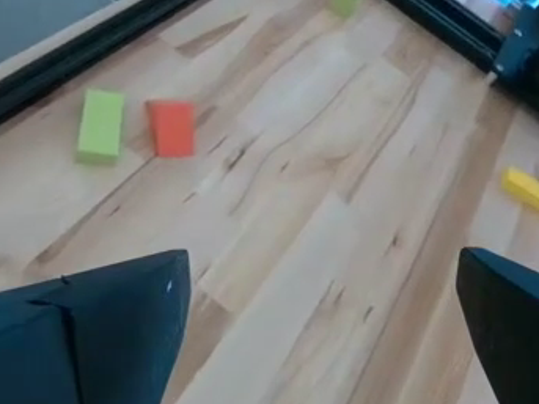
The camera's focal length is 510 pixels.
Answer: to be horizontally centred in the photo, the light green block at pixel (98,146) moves right.
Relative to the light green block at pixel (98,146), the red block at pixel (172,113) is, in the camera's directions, 4.7 centimeters to the right, 3.0 centimeters up and 4.1 centimeters forward.
